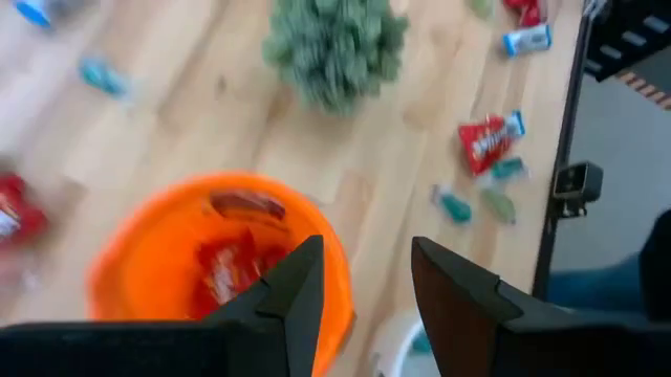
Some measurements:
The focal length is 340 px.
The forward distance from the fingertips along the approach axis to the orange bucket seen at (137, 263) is 11.2 cm.
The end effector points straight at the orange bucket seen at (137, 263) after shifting 15.4 cm to the left and 7.5 cm down.
